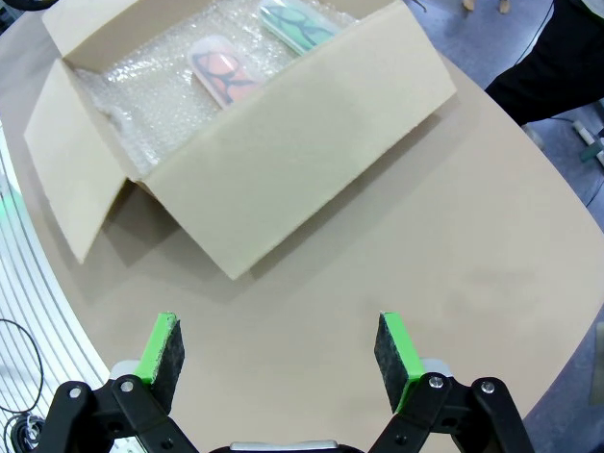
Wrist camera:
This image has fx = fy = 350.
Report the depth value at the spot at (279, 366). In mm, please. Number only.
345
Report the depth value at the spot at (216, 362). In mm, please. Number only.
348
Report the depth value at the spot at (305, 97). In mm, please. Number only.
319
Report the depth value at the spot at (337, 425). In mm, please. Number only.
328
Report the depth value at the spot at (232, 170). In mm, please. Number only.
312
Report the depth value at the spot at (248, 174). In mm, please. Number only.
319
